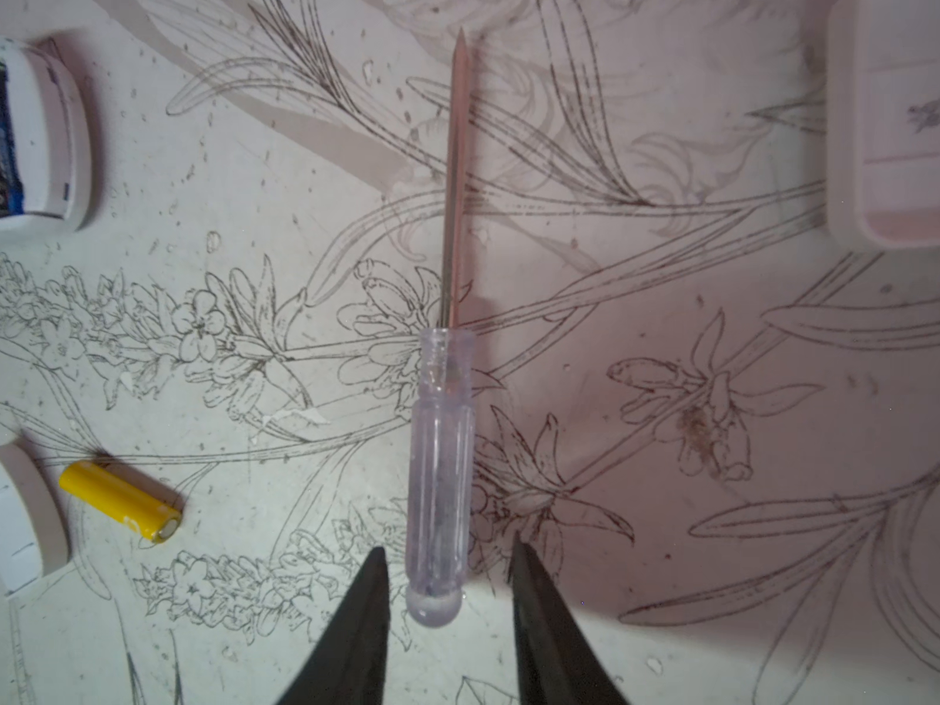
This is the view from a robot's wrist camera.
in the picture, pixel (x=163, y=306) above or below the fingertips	Above.
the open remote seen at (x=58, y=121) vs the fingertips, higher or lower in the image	Higher.
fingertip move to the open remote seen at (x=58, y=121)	Left: 122 millimeters, up: 90 millimeters and forward: 82 millimeters.
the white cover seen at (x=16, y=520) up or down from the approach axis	Down.
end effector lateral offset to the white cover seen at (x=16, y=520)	Left: 166 millimeters.
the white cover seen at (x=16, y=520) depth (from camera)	154 millimeters.
